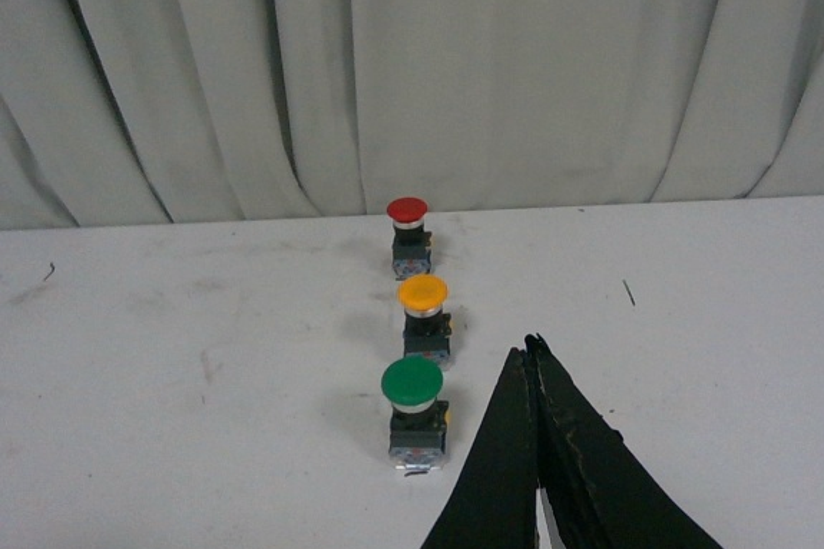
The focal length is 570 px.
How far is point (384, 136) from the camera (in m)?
0.59
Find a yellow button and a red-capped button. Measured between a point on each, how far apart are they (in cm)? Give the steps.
Yellow button: pixel (422, 294), depth ≈ 42.1 cm
Red-capped button: pixel (406, 209), depth ≈ 52.5 cm
Offset in the image plane ≈ 6.9 cm
Depth offset = 52.5 - 42.1 = 10.4 cm
Distance = sqrt(offset in the image plane^2 + depth offset^2) = sqrt(6.9^2 + 10.4^2) = 12.5 cm
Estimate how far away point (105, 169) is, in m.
0.60
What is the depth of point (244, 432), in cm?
41.1
